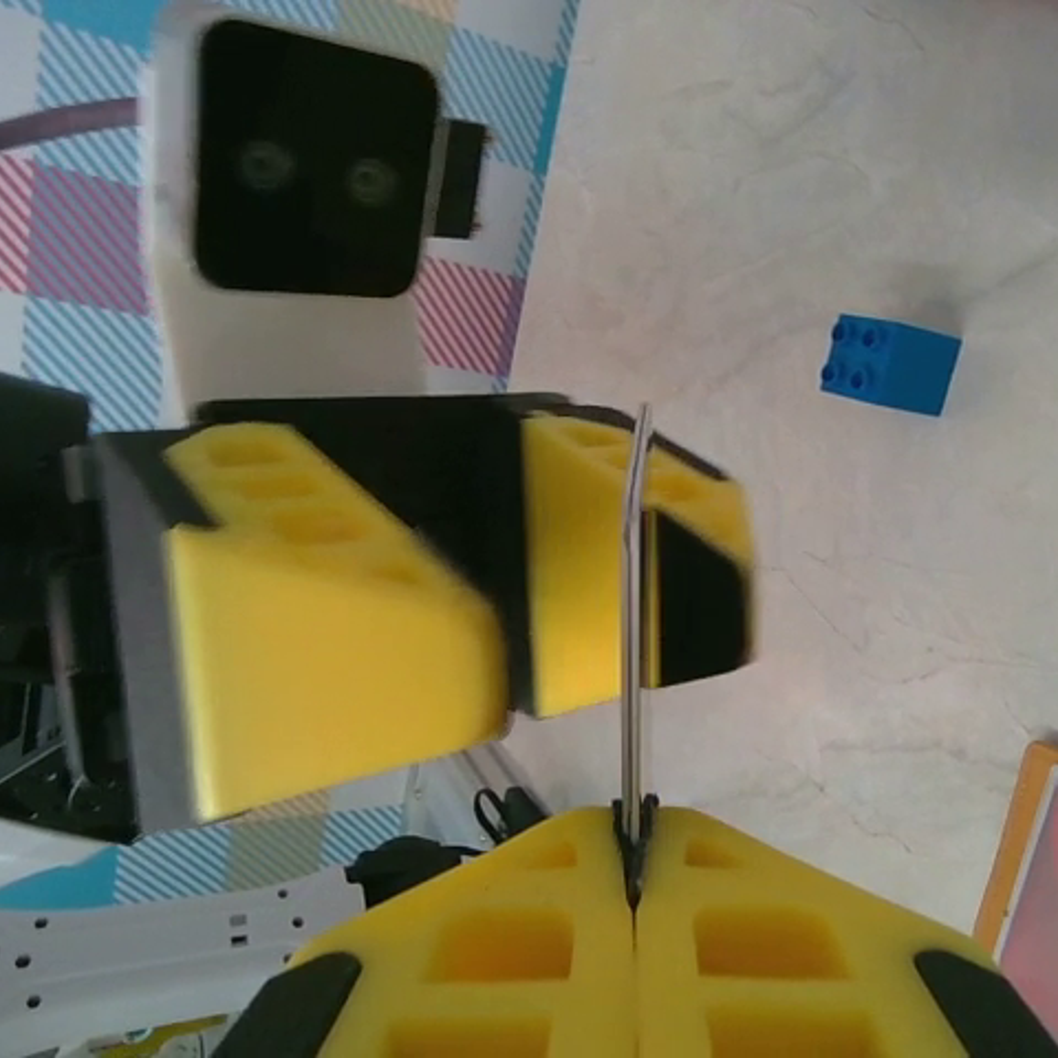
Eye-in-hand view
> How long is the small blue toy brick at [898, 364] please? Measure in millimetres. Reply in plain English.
It's 47 mm long.
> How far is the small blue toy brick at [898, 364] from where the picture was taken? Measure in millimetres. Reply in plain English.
About 327 mm.
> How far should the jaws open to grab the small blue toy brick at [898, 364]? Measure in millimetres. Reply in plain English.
31 mm wide.
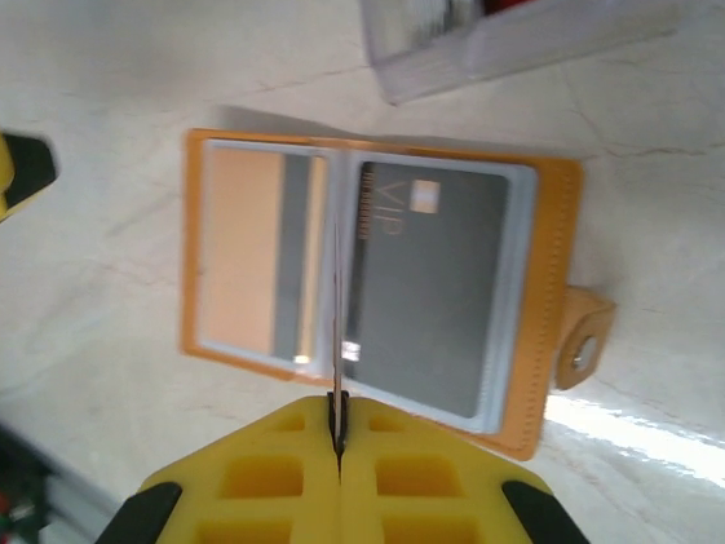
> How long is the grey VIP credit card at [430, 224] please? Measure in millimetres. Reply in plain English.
It's 86 mm long.
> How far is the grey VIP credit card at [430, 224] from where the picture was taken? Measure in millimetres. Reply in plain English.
About 175 mm.
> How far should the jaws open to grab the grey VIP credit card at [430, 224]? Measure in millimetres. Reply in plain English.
52 mm wide.
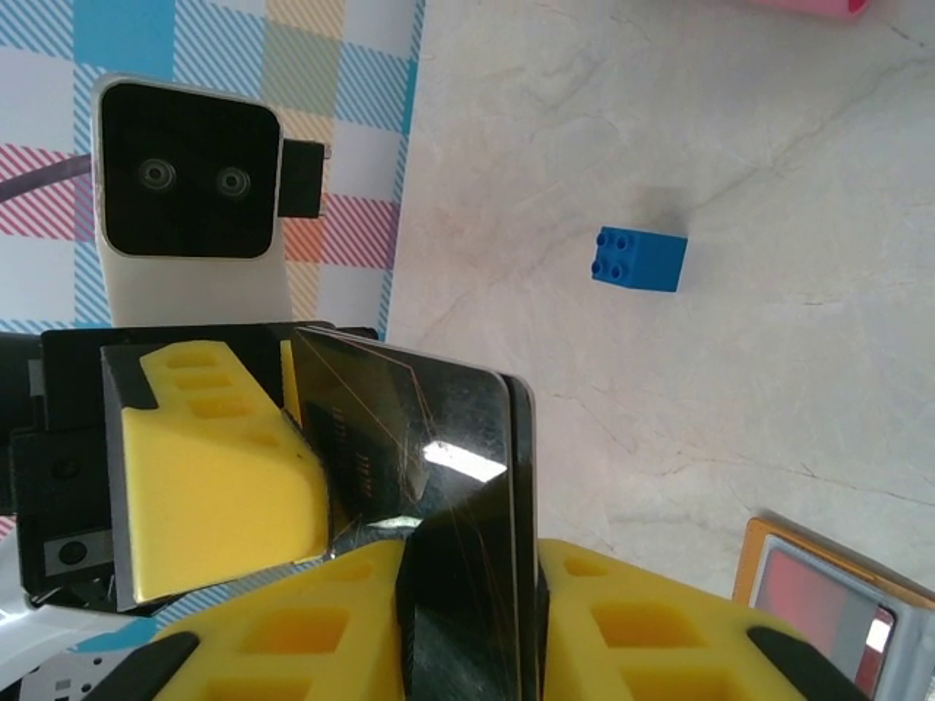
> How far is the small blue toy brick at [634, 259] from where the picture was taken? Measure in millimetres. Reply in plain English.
About 312 mm.
